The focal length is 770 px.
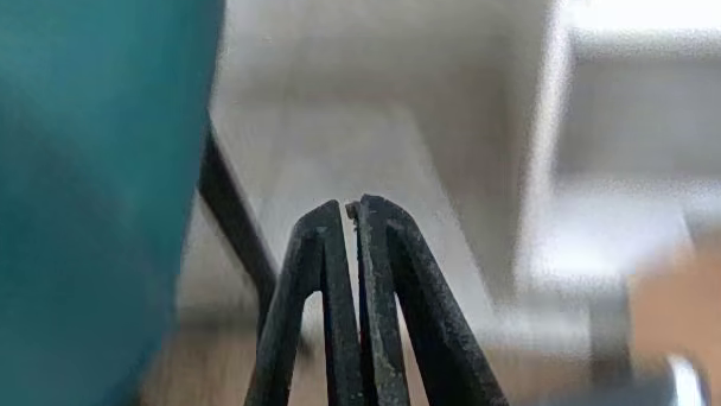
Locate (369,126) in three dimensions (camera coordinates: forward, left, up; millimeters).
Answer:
(1209, -12, 117)

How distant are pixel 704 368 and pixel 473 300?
1.121 ft

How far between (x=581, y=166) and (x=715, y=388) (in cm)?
38.5

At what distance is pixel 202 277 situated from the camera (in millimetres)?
1031

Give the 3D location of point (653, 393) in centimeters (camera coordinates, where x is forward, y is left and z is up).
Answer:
(67.8, -25.5, -16.7)

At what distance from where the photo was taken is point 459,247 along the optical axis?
40.96 inches

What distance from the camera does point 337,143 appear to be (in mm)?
1191

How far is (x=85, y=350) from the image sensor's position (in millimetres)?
294

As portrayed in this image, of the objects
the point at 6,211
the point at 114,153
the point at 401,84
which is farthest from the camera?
the point at 401,84

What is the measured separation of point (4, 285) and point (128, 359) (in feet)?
0.307

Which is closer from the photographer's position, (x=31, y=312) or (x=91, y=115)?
(x=31, y=312)

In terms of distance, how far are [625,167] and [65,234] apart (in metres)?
0.839

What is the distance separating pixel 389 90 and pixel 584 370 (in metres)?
0.559

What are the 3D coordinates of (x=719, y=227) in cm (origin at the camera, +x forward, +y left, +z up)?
(88.6, -39.9, -2.9)

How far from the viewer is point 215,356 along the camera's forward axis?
950 mm

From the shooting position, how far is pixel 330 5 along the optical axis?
4.673 feet

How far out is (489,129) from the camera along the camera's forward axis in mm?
1182

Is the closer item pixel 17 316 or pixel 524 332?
pixel 17 316

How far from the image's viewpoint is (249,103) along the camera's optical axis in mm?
1268

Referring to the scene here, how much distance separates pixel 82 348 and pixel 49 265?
5.3 cm

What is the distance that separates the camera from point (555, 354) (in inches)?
36.42

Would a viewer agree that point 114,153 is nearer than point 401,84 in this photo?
Yes

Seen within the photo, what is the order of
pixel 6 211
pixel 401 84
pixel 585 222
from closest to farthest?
pixel 6 211 < pixel 585 222 < pixel 401 84
